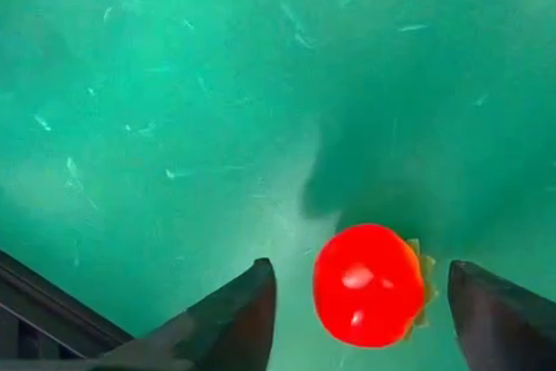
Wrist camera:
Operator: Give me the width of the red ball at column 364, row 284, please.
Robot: 2.8 centimetres
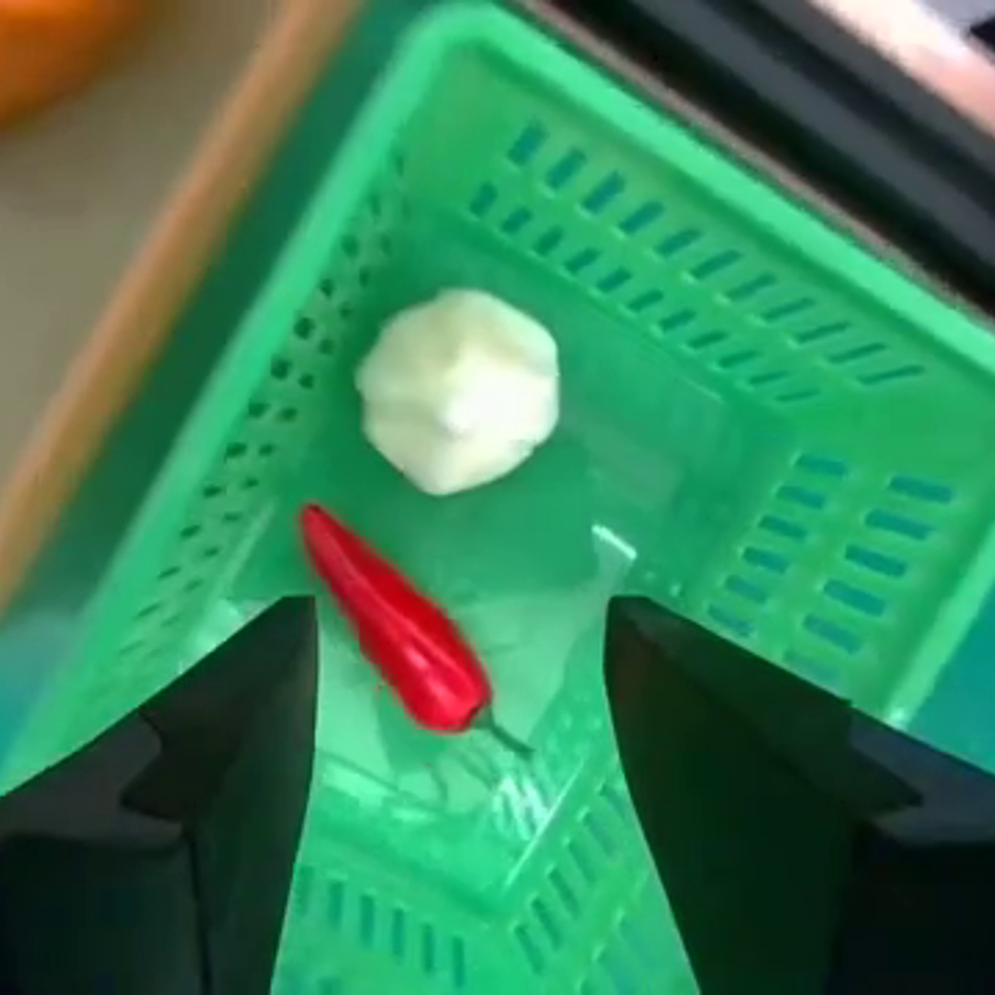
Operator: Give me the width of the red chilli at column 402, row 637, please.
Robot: 1.7 centimetres
